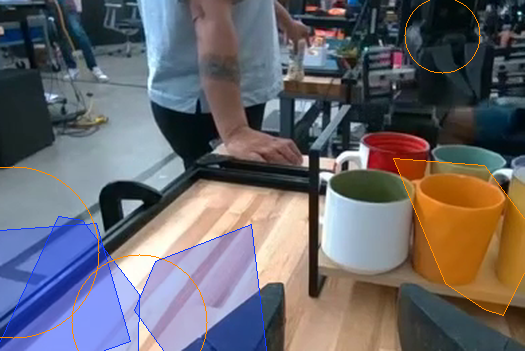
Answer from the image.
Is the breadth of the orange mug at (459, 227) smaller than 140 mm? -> Yes
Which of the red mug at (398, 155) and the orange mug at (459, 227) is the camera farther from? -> the red mug
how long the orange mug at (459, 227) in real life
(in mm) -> Around 122 mm, longest side.
